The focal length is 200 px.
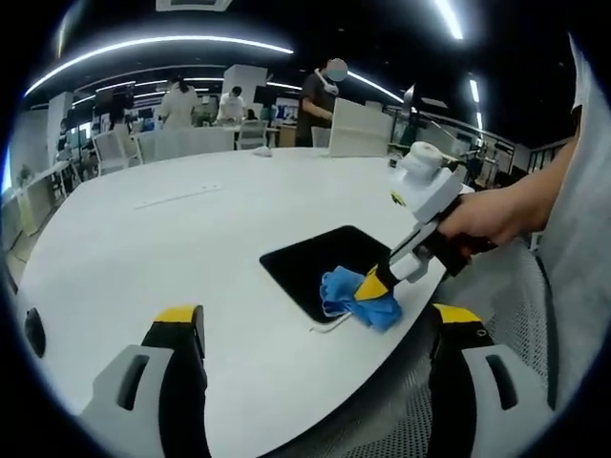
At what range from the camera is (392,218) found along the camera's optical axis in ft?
1.76

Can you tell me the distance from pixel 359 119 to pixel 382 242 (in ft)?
3.49

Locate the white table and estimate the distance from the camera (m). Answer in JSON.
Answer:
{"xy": [143, 248], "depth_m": 0.296}

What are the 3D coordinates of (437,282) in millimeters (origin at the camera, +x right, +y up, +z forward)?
(234, -102, 322)

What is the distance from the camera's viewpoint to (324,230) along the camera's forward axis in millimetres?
437

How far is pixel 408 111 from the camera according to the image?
208.2 centimetres

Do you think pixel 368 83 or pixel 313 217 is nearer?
pixel 313 217

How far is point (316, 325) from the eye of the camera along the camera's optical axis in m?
0.23

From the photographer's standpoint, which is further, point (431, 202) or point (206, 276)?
point (206, 276)

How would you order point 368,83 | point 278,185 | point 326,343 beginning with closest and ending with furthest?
point 326,343 → point 278,185 → point 368,83

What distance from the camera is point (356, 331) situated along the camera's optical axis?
0.23 meters

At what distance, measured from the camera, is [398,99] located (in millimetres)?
4787

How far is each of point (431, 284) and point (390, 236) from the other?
164 millimetres

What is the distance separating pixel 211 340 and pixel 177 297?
3.59 inches

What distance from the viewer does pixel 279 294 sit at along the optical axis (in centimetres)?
27.2

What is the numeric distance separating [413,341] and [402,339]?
1.7cm

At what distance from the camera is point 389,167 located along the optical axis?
123.1cm

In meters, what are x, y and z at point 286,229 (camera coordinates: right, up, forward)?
(-0.056, 0.000, 0.424)
